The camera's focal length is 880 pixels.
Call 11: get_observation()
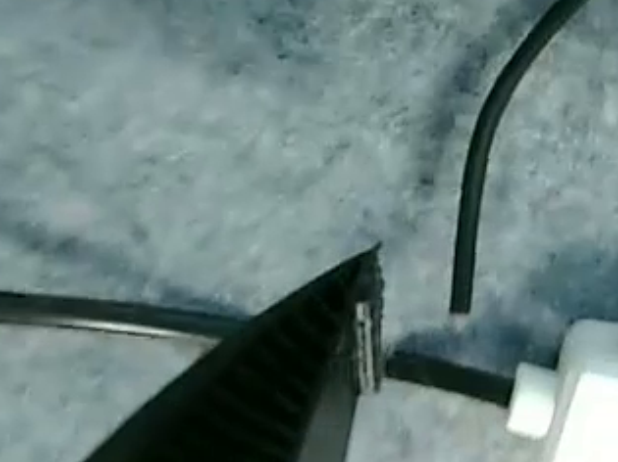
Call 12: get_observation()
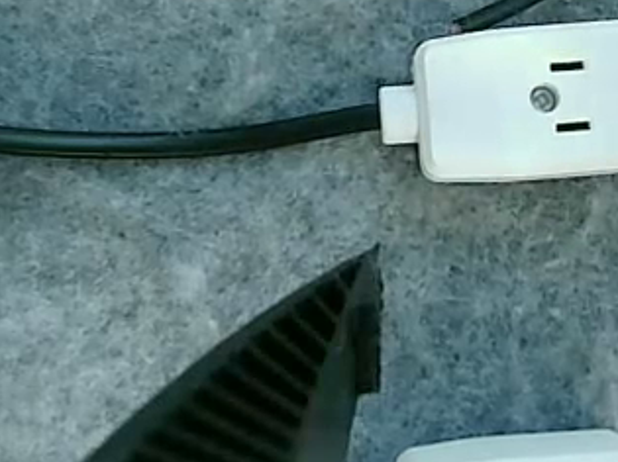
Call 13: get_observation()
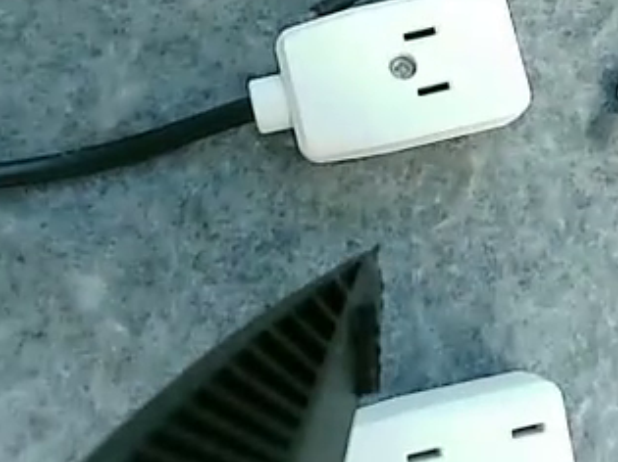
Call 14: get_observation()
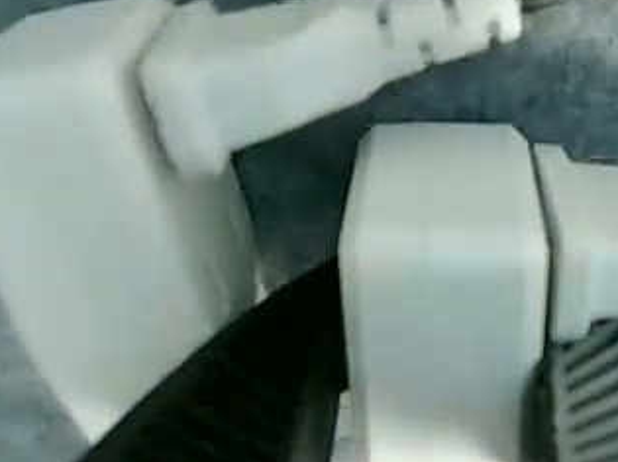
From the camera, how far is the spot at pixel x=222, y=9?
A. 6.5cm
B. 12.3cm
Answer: B. 12.3cm
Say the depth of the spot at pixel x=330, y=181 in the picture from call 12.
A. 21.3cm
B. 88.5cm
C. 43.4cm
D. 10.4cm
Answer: A. 21.3cm
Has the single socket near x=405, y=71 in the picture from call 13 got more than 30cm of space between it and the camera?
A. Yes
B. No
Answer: B. No
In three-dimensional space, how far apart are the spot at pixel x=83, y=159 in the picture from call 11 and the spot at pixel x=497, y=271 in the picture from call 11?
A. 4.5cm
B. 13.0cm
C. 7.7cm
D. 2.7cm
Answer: C. 7.7cm
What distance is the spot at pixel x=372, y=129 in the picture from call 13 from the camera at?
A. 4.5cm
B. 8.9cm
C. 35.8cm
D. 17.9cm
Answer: D. 17.9cm
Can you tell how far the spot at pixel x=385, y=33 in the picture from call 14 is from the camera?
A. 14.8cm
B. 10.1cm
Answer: B. 10.1cm
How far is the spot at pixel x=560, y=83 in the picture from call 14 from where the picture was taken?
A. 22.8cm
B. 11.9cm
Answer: B. 11.9cm
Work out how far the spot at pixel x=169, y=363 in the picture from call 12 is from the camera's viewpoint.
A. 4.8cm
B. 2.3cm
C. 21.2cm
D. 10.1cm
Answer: C. 21.2cm
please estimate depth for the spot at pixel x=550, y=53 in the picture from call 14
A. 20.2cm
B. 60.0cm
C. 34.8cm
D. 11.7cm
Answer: D. 11.7cm
